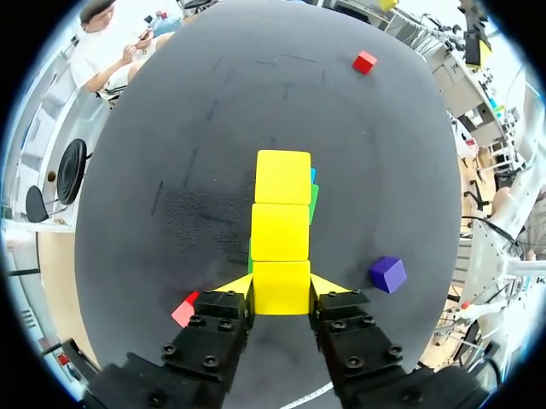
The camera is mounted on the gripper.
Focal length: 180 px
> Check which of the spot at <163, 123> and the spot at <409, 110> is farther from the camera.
the spot at <409, 110>
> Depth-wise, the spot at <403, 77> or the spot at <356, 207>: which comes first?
the spot at <356, 207>
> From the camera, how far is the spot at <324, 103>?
about 20.8 cm
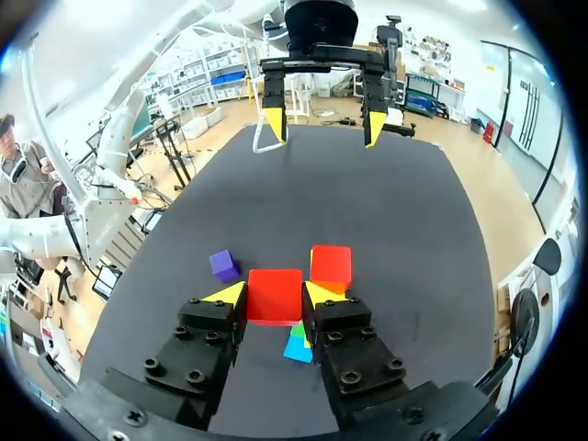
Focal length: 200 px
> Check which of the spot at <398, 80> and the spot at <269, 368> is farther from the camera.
the spot at <398, 80>
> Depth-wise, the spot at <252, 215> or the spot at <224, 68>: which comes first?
the spot at <252, 215>
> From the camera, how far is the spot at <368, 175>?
about 37.9 cm
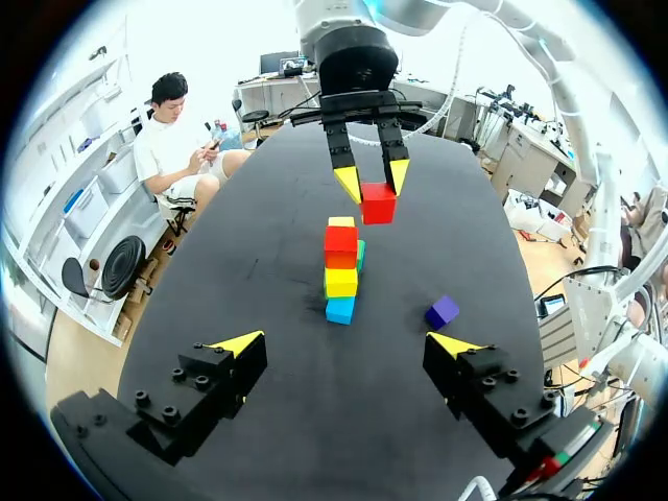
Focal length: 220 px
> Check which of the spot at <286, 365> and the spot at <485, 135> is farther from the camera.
the spot at <485, 135>
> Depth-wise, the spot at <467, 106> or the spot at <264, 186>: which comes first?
the spot at <264, 186>
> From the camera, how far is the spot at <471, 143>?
about 200.1 cm
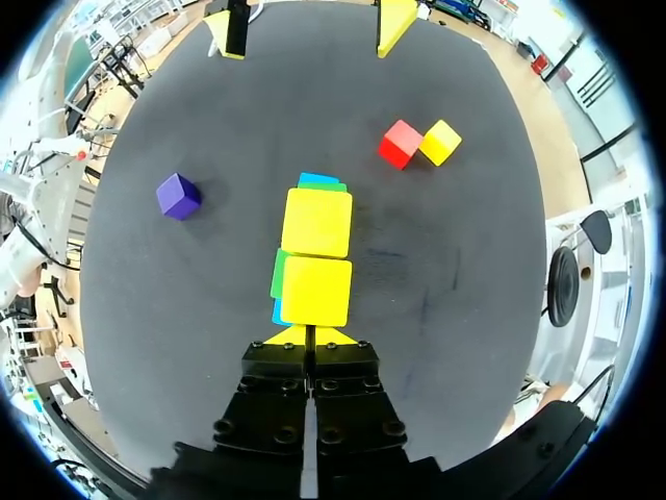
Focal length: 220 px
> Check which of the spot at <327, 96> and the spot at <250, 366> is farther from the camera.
the spot at <327, 96>
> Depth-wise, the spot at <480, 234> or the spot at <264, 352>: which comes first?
the spot at <264, 352>
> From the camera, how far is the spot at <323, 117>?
about 20.5 cm
